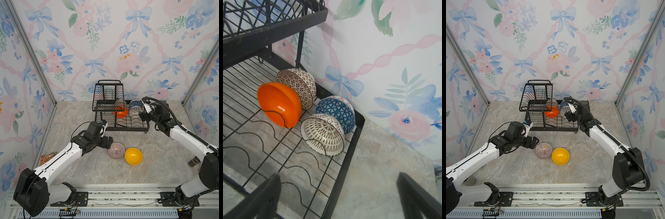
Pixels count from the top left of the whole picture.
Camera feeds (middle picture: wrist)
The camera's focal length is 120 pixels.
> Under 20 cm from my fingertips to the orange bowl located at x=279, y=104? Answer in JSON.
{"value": false}
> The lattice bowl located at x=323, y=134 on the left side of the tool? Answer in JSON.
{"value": true}
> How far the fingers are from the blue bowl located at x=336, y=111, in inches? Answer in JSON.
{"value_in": 8.4}
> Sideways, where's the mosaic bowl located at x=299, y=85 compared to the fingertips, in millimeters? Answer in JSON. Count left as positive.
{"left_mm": 95}
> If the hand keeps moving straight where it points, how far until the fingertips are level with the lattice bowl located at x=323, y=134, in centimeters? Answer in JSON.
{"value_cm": 21.3}
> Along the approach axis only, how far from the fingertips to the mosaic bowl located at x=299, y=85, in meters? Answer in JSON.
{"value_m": 0.232}
